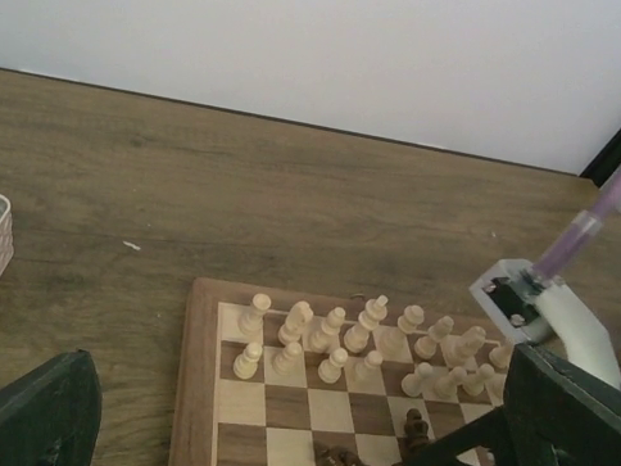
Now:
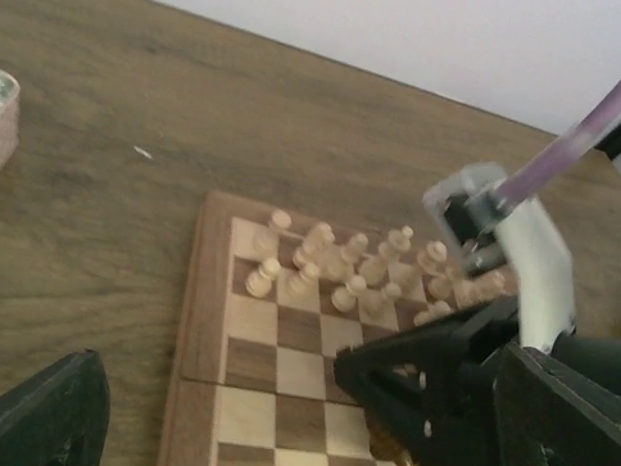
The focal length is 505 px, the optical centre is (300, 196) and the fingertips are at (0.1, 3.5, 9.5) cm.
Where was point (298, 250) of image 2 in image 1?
[281, 328]
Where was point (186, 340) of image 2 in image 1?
[179, 432]
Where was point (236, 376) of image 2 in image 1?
[227, 462]
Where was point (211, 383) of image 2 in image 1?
out of view
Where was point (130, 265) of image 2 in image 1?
[123, 359]
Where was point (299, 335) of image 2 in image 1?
[287, 413]
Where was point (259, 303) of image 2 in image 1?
[247, 385]
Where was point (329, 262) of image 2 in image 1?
[312, 336]
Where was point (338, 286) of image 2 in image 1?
[323, 358]
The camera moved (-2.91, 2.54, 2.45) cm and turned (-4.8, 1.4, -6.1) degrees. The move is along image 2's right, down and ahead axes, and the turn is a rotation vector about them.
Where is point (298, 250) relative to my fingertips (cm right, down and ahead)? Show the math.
Match in image 1: (281, 328)
Lens distortion: small
Corrected for the turn = (281, 328) rotated by (4.8, -1.4, 6.1) degrees = (258, 281)
Shift in x = 258 - 298 = -40 px
Pixels from centre = 258 - 300 = -42 px
Depth = (focal length * move right - pixels from centre * move ahead) / shift = (505 * (-2.91) - (-42) * 2.45) / (-40) = (-1469.55 - (-102.9)) / (-40) = -1366.65 / (-40) = 34.2 cm
Right of the camera = (x - centre x) * depth / focal length = (298 - 300) * 34.2 / 505 = -0.1 cm
Down from the camera = (y - centre y) * depth / focal length = (250 - 196) * 34.2 / 505 = 3.7 cm
Offset = (right, down, depth) - fingertips = (-0.1, 3.7, 34.2) - (0.1, 3.5, 9.5) = (-0.2, 0.2, 24.7) cm
Between the fingers? no
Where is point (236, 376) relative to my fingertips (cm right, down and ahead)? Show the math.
Match in image 1: (227, 462)
Lens distortion: small
Corrected for the turn = (227, 462) rotated by (4.8, -1.4, 6.1) degrees = (193, 402)
Shift in x = 193 - 236 = -43 px
Pixels from centre = 193 - 300 = -107 px
Depth = (focal length * move right - pixels from centre * move ahead) / shift = (505 * (-2.91) - (-107) * 2.45) / (-43) = (-1469.55 - (-262.15)) / (-43) = -1207.4 / (-43) = 28.1 cm
Right of the camera = (x - centre x) * depth / focal length = (236 - 300) * 28.1 / 505 = -3.6 cm
Down from the camera = (y - centre y) * depth / focal length = (376 - 196) * 28.1 / 505 = 10.0 cm
Offset = (right, down, depth) - fingertips = (-3.6, 10.0, 28.1) - (0.1, 3.5, 9.5) = (-3.7, 6.5, 18.6) cm
Between the fingers? no
